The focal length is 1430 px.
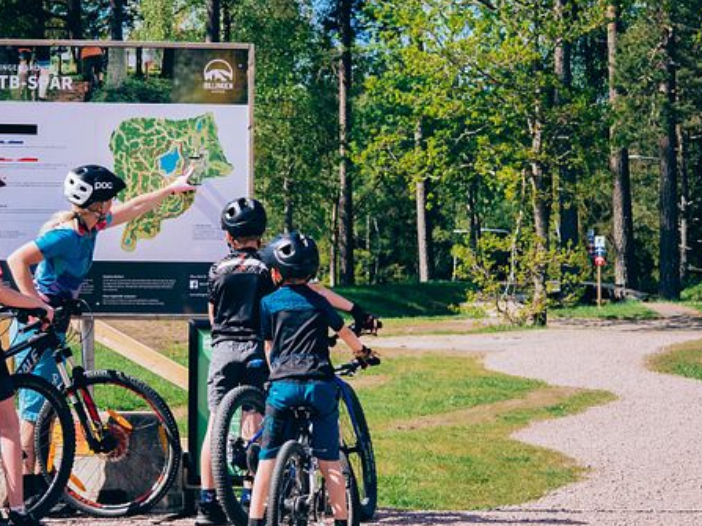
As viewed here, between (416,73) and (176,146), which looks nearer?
(176,146)

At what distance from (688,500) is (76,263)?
5151 millimetres

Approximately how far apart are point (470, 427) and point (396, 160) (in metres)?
16.7

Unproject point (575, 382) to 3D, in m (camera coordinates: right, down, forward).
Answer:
(3.29, 1.75, 21.15)

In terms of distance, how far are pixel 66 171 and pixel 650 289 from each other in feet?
186

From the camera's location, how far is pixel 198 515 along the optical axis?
8.71 meters

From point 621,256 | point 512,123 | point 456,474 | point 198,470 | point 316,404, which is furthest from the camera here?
point 621,256

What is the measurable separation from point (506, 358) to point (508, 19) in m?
9.25

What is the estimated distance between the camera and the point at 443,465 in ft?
43.3

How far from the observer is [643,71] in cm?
3809

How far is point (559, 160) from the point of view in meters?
31.2

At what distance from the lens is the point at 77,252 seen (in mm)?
8553

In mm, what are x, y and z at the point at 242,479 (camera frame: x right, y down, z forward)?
(-677, 1355, 8885)

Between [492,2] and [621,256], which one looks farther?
[621,256]

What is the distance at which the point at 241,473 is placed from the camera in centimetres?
872

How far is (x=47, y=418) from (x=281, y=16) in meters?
48.0

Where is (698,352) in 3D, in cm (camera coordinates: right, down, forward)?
(611, 158, 2550)

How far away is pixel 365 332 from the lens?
8512mm

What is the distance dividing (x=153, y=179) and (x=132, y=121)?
44 centimetres

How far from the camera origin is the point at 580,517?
972cm

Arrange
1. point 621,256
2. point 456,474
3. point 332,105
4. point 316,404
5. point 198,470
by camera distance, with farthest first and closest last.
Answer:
point 332,105 → point 621,256 → point 456,474 → point 198,470 → point 316,404

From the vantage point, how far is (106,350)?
2336cm
